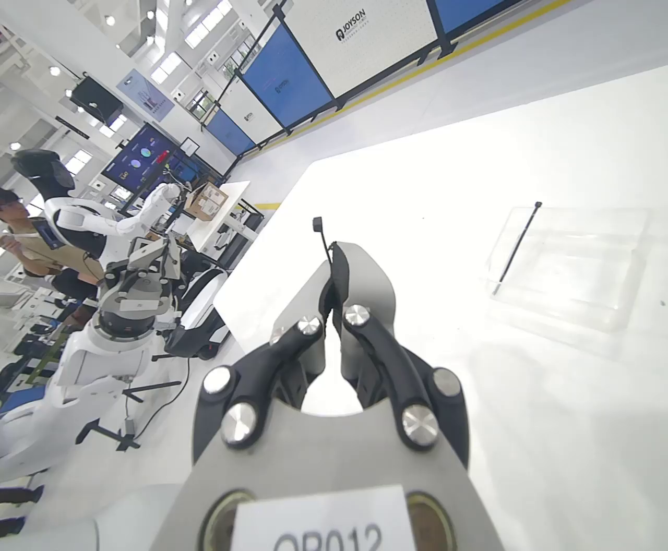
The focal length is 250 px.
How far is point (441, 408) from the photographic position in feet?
0.21

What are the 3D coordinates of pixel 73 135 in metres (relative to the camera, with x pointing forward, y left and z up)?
(4.305, 4.965, 2.349)

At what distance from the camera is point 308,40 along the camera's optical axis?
7.970 feet

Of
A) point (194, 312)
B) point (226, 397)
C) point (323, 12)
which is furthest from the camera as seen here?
point (323, 12)

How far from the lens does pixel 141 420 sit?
2.05 meters

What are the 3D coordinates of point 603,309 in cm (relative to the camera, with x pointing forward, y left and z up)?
(19.8, -22.4, -4.1)

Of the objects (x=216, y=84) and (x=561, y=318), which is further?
(x=216, y=84)

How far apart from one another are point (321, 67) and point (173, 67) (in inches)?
154.40

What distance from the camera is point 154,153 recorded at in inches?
161.12

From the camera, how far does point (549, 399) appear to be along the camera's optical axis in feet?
0.62

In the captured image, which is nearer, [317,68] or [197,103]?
[317,68]

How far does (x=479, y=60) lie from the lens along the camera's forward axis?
156.2 cm

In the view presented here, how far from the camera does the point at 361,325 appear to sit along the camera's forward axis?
8.2 cm

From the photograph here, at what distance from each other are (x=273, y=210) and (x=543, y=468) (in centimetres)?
264.8

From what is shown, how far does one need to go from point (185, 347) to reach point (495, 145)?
201.6cm

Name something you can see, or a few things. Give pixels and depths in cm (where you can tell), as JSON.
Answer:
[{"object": "clear tray", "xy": [621, 292]}, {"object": "desk", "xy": [469, 157], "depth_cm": 38.0}, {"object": "spare zip tie", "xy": [517, 245]}]

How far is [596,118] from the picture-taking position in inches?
11.22

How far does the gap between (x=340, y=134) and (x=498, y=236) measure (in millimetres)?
2504
